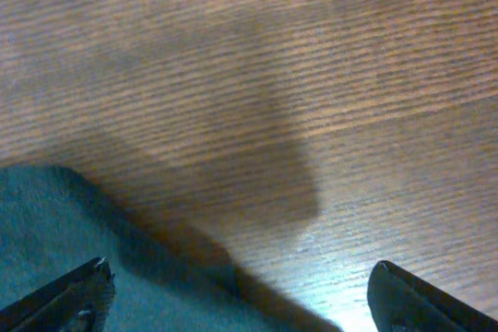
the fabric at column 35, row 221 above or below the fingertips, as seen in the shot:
above
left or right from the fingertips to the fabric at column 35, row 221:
left
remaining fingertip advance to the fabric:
1.1 in
